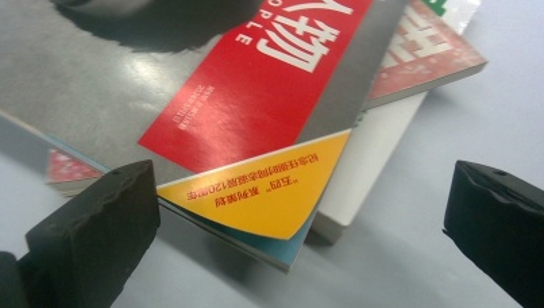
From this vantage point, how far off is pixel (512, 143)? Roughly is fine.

Approx. 14cm

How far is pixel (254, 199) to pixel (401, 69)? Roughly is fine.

Approx. 9cm

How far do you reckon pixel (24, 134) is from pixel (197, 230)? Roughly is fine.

Approx. 10cm

